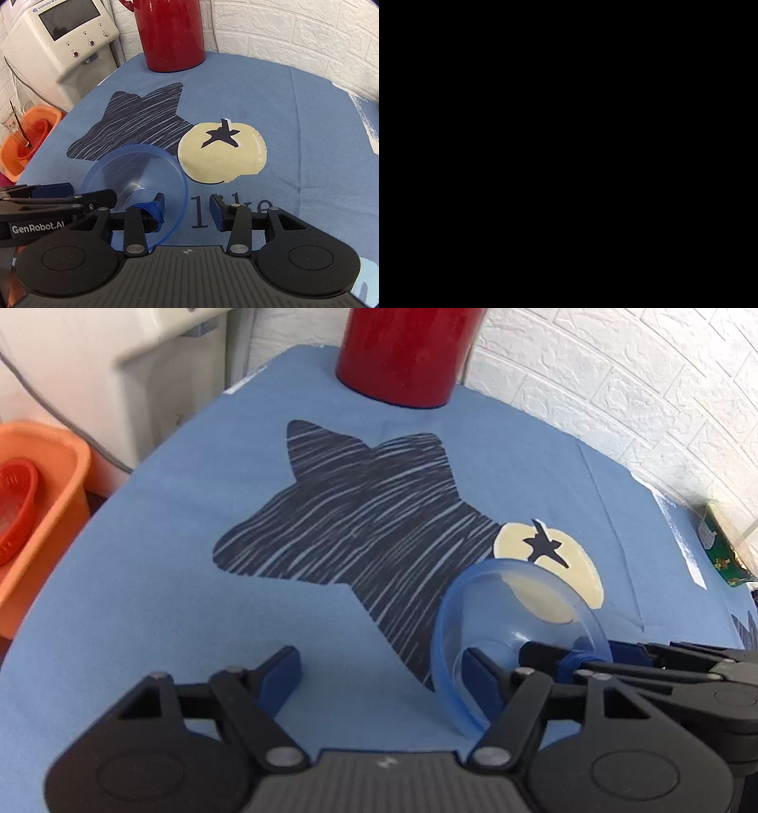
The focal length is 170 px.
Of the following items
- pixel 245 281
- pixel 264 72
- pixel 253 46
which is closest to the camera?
pixel 245 281

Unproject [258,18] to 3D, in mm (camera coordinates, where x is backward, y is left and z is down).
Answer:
(-269, -148, -288)

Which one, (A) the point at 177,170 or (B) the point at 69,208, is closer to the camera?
(B) the point at 69,208

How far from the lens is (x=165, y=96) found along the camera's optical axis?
0.919 feet

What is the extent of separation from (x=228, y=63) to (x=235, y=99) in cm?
13.5

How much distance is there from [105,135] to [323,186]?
300mm

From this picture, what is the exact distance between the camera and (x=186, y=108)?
25.6cm

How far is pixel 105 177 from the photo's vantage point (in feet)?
0.523

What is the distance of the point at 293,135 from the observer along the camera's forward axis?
207mm

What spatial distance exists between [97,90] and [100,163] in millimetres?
259

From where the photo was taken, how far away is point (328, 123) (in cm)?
21.3

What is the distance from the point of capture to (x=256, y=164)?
0.618 feet

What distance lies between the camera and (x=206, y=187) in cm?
17.9

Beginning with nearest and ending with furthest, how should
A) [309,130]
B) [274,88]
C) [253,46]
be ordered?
[309,130] → [274,88] → [253,46]

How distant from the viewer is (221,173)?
18.7 centimetres

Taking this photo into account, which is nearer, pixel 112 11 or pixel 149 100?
pixel 149 100

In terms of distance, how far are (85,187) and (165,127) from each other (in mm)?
135

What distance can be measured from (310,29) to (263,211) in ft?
1.221

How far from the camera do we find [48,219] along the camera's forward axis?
0.072 meters

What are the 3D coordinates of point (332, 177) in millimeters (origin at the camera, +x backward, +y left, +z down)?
(-163, -177, 29)

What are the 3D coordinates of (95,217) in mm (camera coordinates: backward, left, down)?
(-76, 47, 32)

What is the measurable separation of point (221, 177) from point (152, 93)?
0.632 ft

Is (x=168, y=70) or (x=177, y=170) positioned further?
(x=168, y=70)
